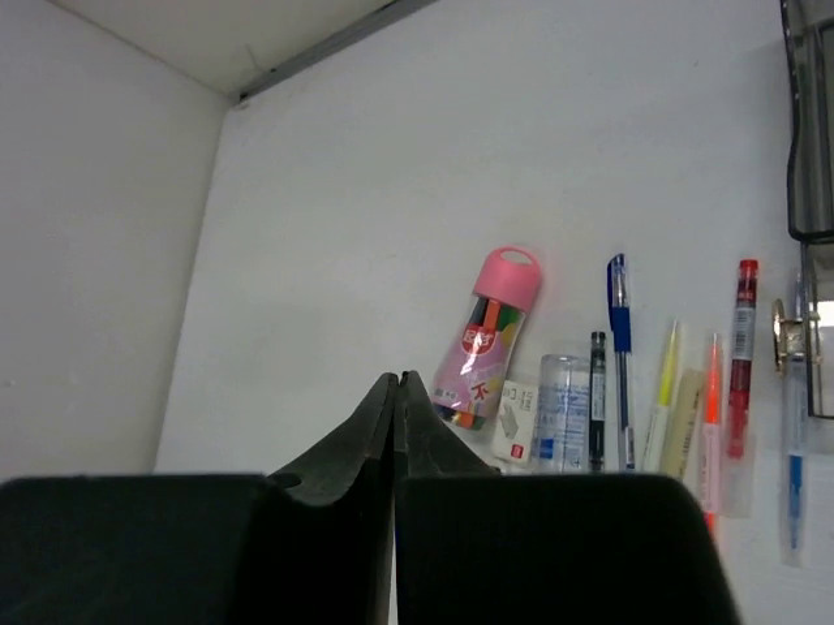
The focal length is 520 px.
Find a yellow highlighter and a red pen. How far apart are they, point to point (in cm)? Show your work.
Yellow highlighter: at (653, 455), depth ≈ 30.3 cm
Red pen: at (736, 472), depth ≈ 27.6 cm
Difference in the image plane ≈ 3.4 cm
Depth difference = 30.3 - 27.6 = 2.7 cm
Straight-line distance = √(difference in the image plane² + depth difference²) = √(3.4² + 2.7²) = 4.3 cm
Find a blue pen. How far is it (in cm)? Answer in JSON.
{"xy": [618, 293], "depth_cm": 33.2}
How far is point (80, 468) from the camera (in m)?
0.646
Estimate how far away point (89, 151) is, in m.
0.651
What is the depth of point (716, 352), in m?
0.295
